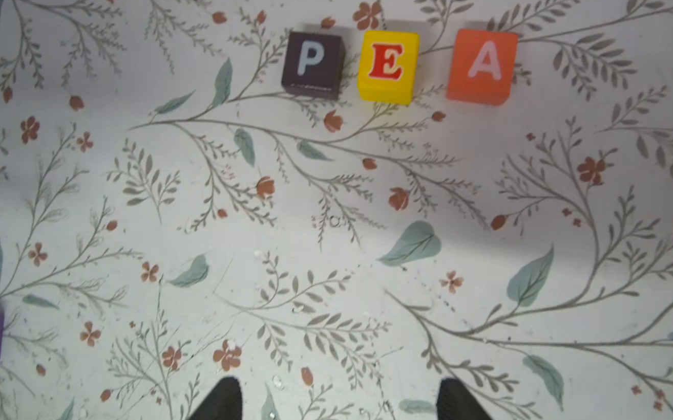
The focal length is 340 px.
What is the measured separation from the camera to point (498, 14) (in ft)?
0.610

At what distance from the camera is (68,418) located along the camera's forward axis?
0.218 m

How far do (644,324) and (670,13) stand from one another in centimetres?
14.6

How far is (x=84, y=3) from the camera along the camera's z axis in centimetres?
23.3

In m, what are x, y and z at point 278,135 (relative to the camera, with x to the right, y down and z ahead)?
(-0.034, -0.041, 0.204)

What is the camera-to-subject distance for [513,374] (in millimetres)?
175

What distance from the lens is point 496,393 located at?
0.176 meters

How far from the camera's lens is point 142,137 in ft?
0.722

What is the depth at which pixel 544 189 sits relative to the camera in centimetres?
17.7

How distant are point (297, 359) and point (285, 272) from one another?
0.046 m

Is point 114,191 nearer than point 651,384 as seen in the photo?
No

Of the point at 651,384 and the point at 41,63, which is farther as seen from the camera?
the point at 41,63

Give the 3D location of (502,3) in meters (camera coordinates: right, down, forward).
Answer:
(0.091, -0.105, 0.186)

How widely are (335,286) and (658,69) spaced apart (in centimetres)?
19.4

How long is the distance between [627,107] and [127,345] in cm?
30.6

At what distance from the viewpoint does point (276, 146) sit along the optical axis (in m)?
0.204

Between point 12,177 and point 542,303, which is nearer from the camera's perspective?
point 542,303

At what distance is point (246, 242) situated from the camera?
0.670ft

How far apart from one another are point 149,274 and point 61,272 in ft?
0.210

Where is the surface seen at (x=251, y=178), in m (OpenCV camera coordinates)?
(-0.050, -0.018, 0.206)

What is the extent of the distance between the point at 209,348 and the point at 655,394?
0.231 meters
